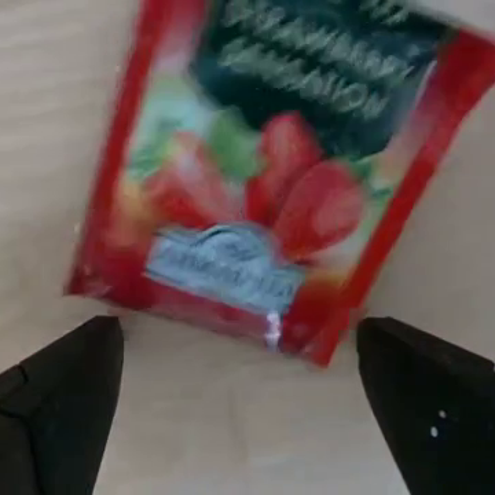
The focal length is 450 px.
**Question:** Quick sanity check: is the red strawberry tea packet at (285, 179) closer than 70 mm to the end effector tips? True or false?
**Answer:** true

